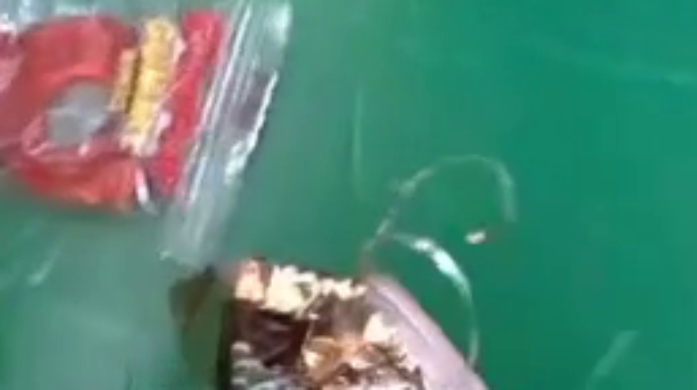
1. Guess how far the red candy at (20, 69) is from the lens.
116 mm
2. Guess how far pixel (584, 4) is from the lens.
136 mm
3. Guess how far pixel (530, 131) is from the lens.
130 mm
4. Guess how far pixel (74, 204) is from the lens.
117 mm
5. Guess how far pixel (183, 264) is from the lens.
116 mm
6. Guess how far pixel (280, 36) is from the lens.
127 mm
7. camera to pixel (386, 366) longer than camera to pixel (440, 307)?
No
